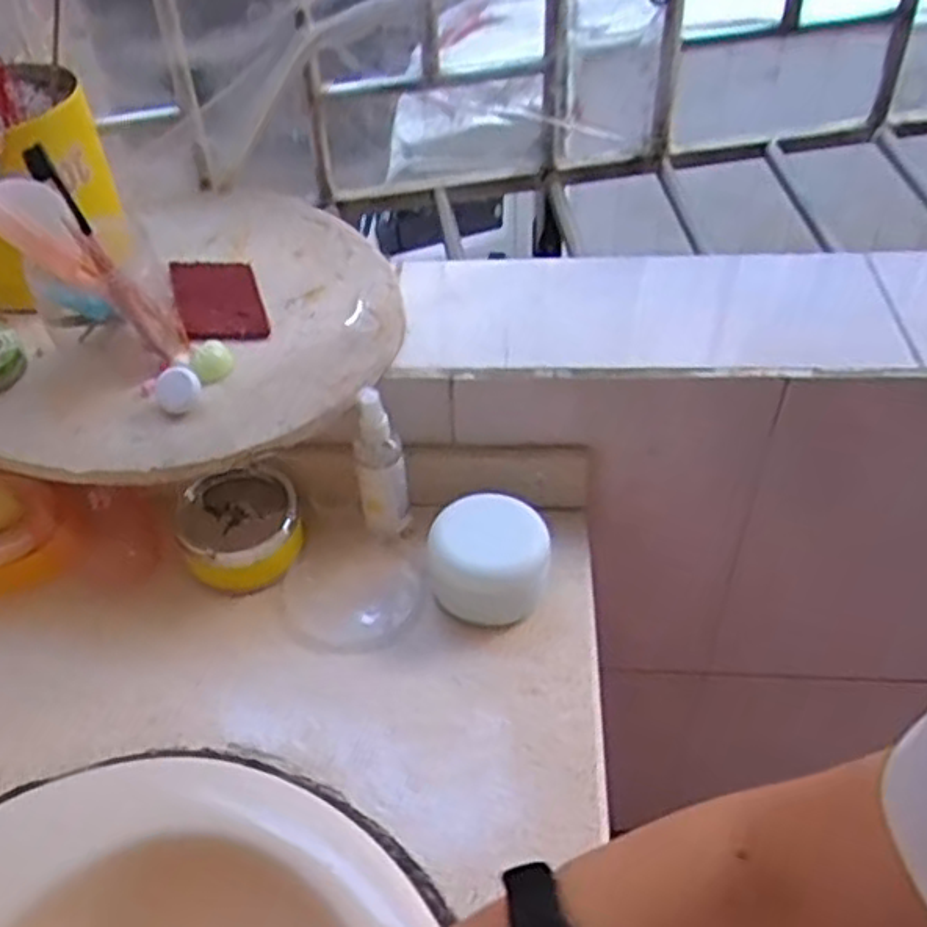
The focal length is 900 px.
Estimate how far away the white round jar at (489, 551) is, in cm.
68.7
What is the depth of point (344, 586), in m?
0.72
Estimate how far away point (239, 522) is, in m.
0.71
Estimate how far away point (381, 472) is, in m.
0.70
